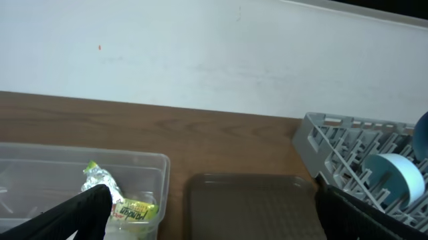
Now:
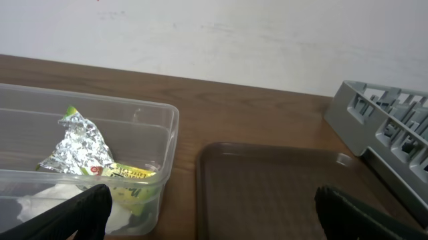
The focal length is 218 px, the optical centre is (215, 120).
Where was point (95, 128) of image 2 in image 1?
[109, 175]
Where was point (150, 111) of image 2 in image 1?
[148, 159]
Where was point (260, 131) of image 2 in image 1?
[236, 158]
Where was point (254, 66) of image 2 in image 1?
[235, 96]
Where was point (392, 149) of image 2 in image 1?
[334, 176]
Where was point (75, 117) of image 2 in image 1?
[95, 169]
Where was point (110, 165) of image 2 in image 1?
[120, 200]
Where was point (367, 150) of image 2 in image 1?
[319, 174]
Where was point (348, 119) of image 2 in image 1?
[308, 146]
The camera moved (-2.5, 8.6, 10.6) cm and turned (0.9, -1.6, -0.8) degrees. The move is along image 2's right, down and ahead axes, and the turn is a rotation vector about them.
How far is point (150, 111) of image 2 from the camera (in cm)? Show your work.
In image 1: (148, 159)
Lens distortion: small
Without the rotation = (148, 159) rotated by (-0.9, 1.6, 0.8) degrees = (154, 161)
Parallax in y = 161 − 111 = 50 px
Pixels from centre = 161 − 120 = 41 px
Depth = (focal length × move down − pixels from centre × move ahead) ÷ parallax = (218 × 8.6 − 41 × 10.6) ÷ 50 = (1874.8 − 434.6) ÷ 50 = 1440.2 ÷ 50 = 28.8 cm
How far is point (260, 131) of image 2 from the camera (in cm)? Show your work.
In image 1: (236, 158)
Lens distortion: small
Without the rotation = (236, 158) rotated by (-0.9, 1.6, 0.8) degrees = (242, 162)
Parallax in y = 162 − 131 = 31 px
Pixels from centre = 162 − 120 = 42 px
Depth = (focal length × move down − pixels from centre × move ahead) ÷ parallax = (218 × 8.6 − 42 × 10.6) ÷ 31 = (1874.8 − 445.2) ÷ 31 = 1429.6 ÷ 31 = 46.1 cm
